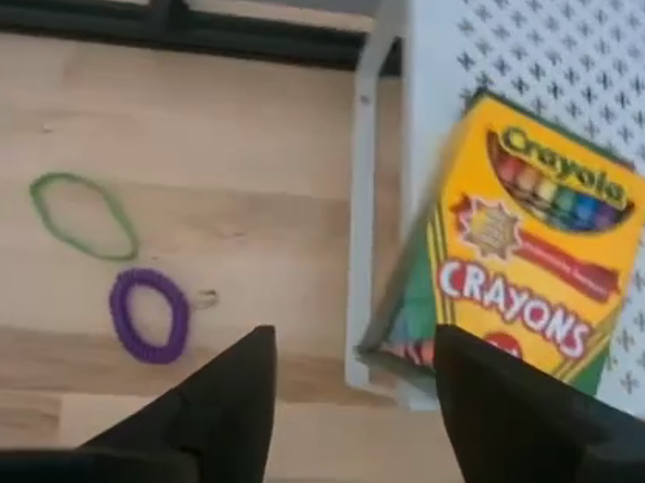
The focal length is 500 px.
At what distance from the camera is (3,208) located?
1.000 feet

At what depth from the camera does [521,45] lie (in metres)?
0.217

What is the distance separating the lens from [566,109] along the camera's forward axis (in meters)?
0.213

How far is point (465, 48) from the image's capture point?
21.3 centimetres

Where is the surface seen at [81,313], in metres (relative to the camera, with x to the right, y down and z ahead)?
(-0.145, 0.043, 0.297)

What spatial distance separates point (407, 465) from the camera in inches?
12.01

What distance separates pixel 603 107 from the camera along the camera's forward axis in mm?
216

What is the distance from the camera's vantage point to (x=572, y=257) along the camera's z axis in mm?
168

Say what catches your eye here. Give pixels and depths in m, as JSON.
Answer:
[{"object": "yellow-green crayon box", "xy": [521, 260], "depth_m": 0.164}]

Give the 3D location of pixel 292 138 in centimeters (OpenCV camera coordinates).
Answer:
(-2.1, -7.0, 34.3)

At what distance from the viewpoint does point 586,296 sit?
16.5cm

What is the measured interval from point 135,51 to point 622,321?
326 millimetres

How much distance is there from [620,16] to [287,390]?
0.259 meters

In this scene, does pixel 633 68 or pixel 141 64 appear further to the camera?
pixel 141 64

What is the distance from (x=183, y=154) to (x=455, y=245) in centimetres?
22.2

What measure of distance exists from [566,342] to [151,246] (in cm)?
24.2

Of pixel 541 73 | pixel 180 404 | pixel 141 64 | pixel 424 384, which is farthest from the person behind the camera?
pixel 141 64

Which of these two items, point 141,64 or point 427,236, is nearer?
point 427,236
